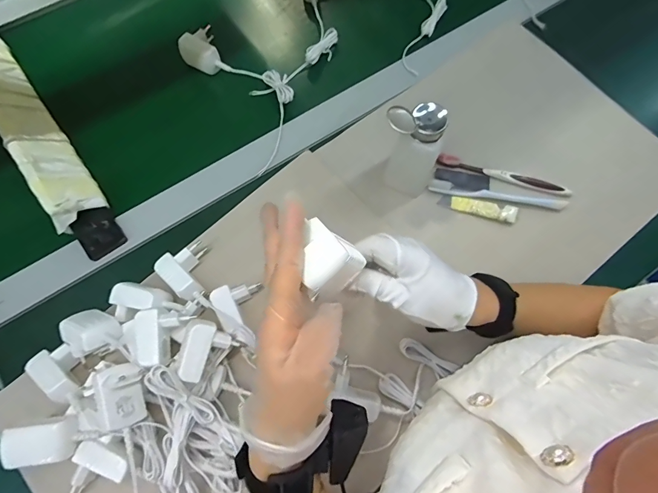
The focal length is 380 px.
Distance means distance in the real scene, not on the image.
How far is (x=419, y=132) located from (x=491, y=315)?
0.659 ft

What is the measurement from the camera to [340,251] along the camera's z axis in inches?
10.35

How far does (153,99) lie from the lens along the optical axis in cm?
60.6

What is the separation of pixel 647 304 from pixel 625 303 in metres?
0.022

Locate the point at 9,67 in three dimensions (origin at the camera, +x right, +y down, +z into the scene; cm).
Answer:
(-46.5, -26.1, 55.9)

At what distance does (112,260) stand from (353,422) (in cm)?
37.3

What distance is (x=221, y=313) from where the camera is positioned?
43.0 centimetres

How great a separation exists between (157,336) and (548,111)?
2.058 feet

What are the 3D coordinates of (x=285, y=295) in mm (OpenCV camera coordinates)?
(-28, 32, 251)

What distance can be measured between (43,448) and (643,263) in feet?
2.801

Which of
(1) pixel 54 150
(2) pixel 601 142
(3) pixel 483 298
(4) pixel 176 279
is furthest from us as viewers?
(2) pixel 601 142

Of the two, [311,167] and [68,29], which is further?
[68,29]

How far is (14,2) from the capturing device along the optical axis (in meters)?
0.614

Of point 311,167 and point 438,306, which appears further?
point 311,167

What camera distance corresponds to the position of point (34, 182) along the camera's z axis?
18.26 inches

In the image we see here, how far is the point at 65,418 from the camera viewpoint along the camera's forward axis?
387 mm

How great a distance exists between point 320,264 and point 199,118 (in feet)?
1.560

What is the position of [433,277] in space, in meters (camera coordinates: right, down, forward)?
(0.091, 0.027, 0.332)

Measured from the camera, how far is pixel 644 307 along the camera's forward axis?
0.305 m

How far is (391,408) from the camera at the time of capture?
16.41 inches

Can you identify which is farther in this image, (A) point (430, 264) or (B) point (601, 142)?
(B) point (601, 142)

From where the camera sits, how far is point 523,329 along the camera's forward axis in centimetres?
39.6

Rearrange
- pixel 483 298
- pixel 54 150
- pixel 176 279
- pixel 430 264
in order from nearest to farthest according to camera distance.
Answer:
pixel 430 264, pixel 483 298, pixel 176 279, pixel 54 150
